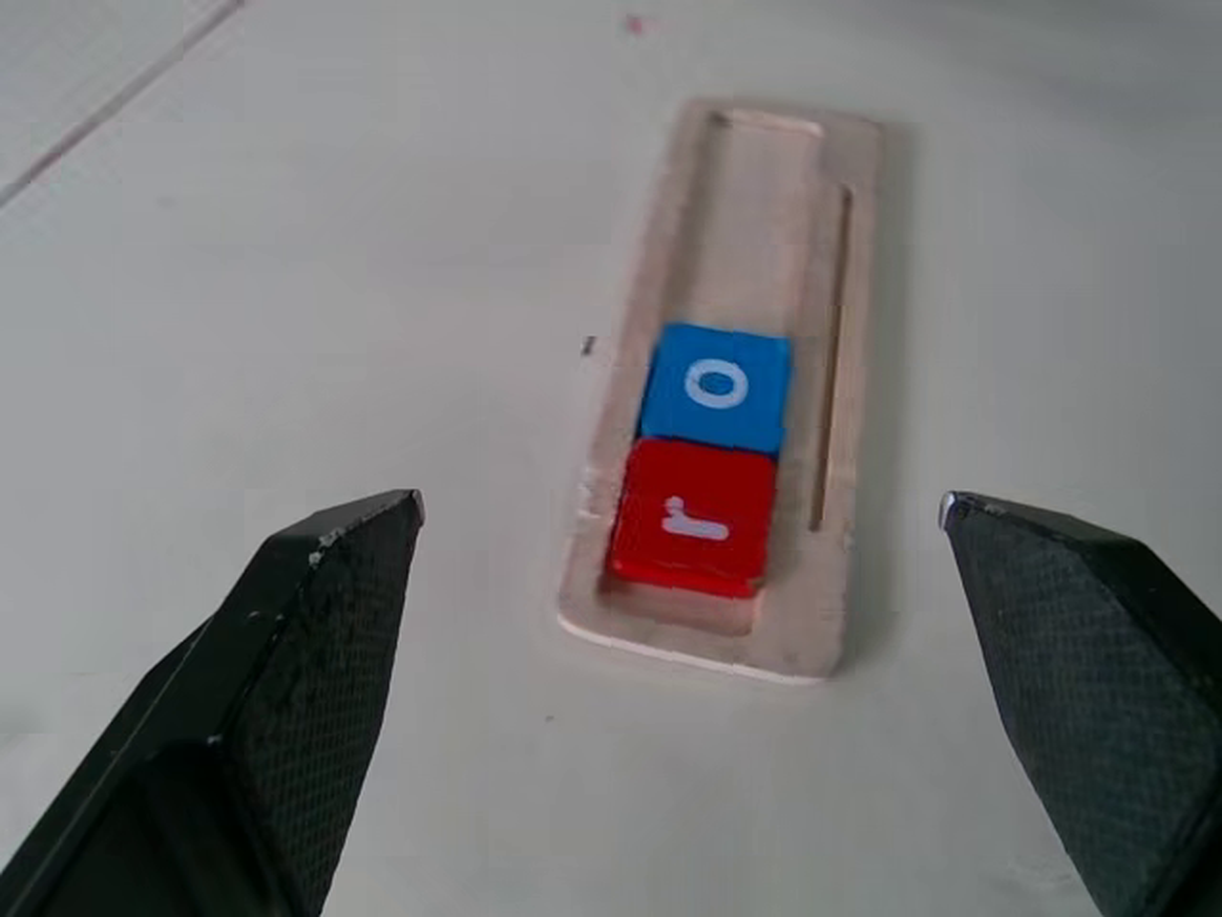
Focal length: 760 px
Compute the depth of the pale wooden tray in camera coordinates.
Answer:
20.2 cm
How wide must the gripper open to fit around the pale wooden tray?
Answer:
6.0 cm
